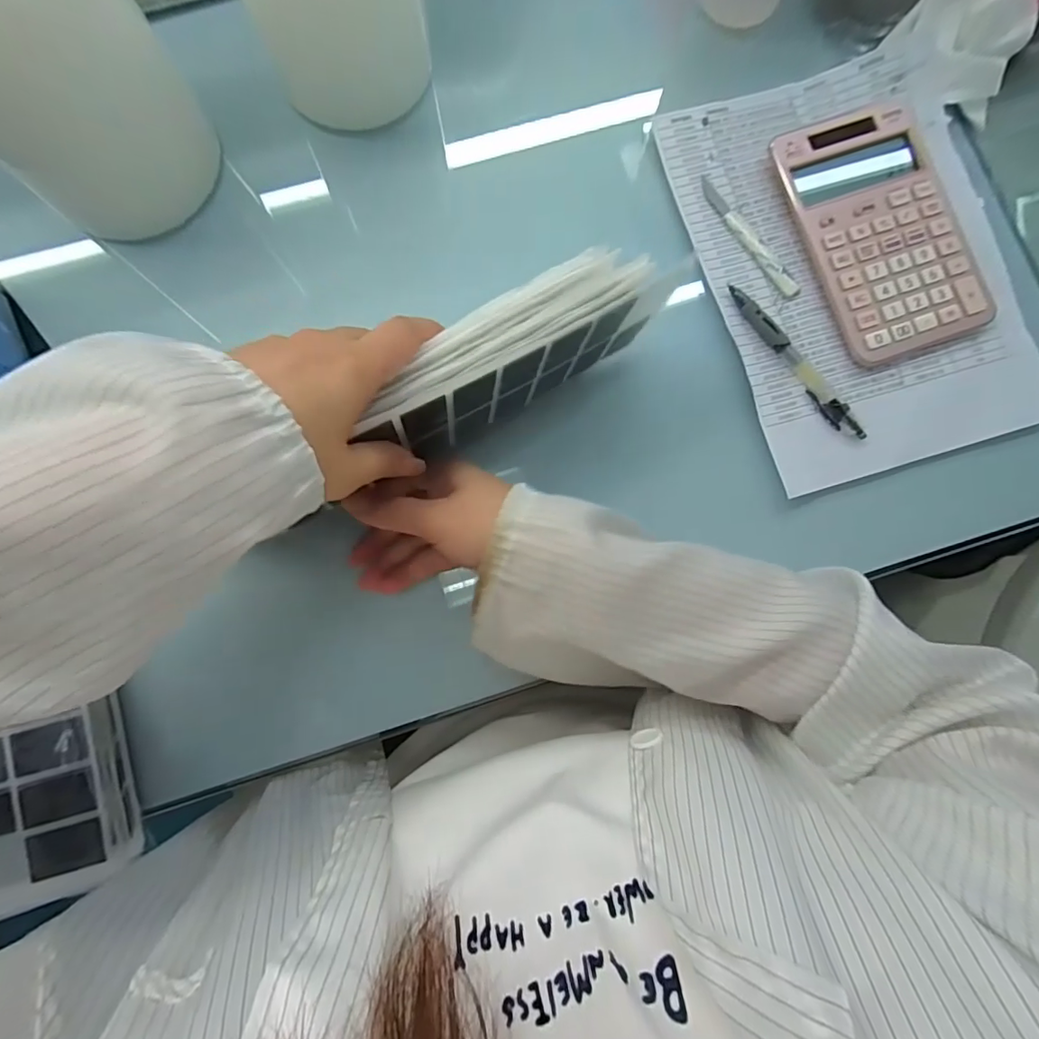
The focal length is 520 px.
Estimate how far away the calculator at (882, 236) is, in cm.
37.1
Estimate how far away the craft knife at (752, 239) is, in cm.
37.5
